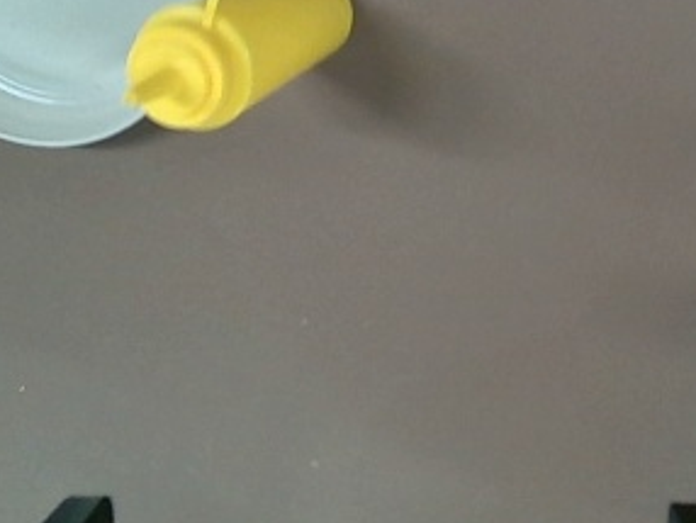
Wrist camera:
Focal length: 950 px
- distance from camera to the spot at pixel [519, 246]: 48.9 centimeters.
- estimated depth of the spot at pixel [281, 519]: 61.1 centimeters.
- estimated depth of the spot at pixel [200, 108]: 34.3 centimeters.
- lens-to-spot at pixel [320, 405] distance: 56.8 centimeters.
